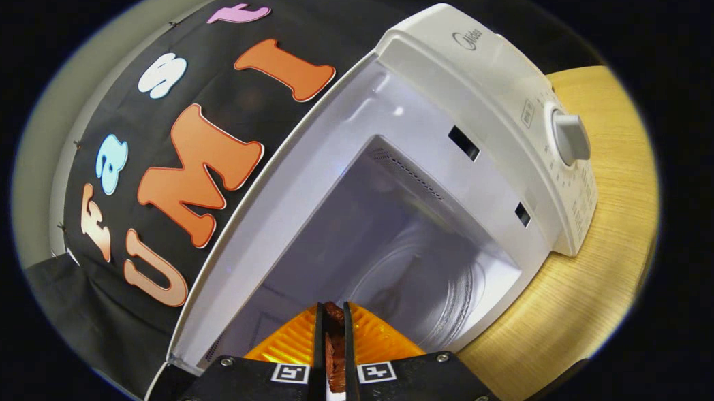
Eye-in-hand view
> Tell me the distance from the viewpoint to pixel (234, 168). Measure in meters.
0.488
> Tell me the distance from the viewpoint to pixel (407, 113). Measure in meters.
0.092
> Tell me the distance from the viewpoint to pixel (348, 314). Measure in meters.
0.109
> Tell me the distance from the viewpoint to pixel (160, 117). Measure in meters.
0.410
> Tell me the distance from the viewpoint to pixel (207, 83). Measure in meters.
0.432
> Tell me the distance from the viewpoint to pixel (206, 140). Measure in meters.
0.460
